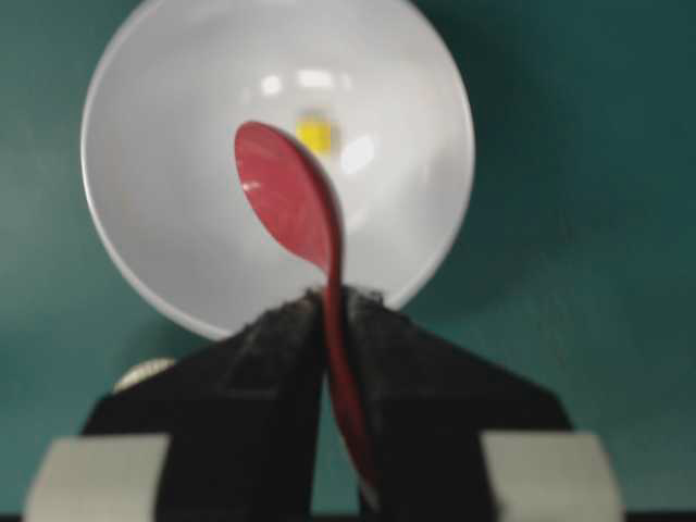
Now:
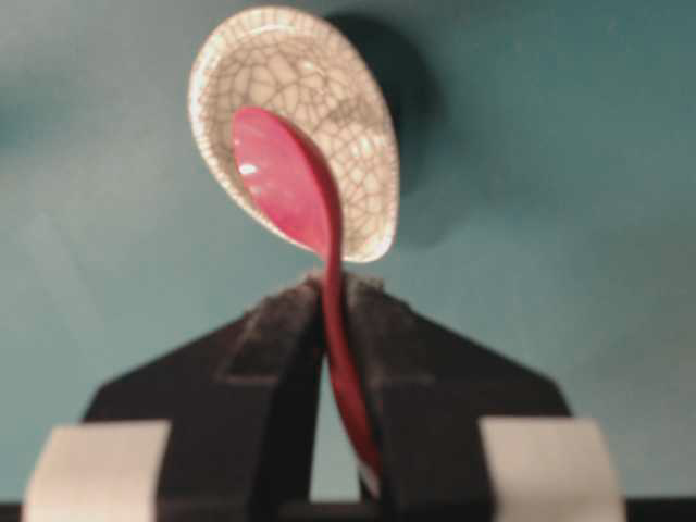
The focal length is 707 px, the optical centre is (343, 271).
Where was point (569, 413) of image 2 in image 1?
on the gripper
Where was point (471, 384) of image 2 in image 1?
on the gripper
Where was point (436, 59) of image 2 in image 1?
hidden
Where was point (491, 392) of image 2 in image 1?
on the gripper
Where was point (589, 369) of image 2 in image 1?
out of view
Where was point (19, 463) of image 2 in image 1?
out of view
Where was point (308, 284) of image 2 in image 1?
on the gripper
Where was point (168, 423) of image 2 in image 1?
on the gripper
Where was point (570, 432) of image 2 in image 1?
on the gripper
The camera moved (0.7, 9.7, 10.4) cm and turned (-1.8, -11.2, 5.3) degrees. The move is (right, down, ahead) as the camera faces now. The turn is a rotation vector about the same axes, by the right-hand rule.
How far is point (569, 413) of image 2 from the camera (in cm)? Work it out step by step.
Match in image 1: it moves with the camera, so can't triangulate
Depth: about 8.4 cm
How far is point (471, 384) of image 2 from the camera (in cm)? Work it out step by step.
Match in image 1: it moves with the camera, so can't triangulate
Depth: about 9.3 cm
